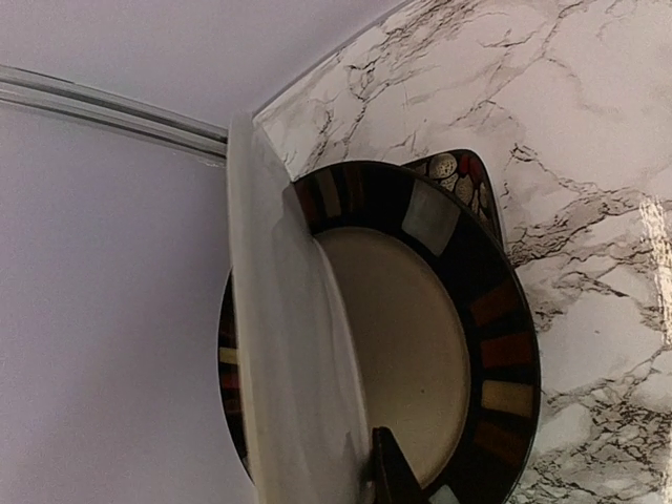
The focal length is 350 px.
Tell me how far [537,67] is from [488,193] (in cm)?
8.5

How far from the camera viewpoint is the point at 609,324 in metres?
0.118

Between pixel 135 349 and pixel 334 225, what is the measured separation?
242 millimetres

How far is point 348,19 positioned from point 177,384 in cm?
37.2

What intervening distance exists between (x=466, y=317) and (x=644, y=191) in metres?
0.098

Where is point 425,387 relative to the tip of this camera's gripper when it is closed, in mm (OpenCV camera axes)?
(37, 6, 59)

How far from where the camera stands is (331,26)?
0.840 ft

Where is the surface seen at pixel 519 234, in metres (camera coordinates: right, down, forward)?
(0.083, -0.011, 0.153)

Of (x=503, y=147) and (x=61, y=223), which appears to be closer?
(x=503, y=147)

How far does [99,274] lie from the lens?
28.7cm

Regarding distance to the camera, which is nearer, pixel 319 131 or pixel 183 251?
pixel 319 131

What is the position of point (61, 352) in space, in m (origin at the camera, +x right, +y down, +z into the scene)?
(-0.252, 0.083, 0.241)

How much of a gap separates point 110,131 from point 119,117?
0.066ft

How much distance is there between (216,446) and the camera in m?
0.319

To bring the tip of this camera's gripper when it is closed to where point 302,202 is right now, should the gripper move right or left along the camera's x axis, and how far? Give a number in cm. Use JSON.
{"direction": "left", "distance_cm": 2.5}

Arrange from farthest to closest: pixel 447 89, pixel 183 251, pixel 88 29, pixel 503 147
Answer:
pixel 183 251
pixel 88 29
pixel 447 89
pixel 503 147

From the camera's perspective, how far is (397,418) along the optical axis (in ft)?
0.522

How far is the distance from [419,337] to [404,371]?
0.060 ft

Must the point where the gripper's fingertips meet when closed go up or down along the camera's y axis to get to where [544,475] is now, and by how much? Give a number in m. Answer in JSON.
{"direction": "down", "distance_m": 0.047}

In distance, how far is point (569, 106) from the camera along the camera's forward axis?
13.7cm

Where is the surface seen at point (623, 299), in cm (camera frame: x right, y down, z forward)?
(11.7, 1.7, 11.5)

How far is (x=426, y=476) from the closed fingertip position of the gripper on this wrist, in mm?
78

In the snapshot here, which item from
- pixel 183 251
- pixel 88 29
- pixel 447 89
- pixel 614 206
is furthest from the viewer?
pixel 183 251

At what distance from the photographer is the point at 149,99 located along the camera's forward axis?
1.045 ft

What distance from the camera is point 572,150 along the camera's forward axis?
5.34 inches

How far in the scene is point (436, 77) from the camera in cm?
19.3
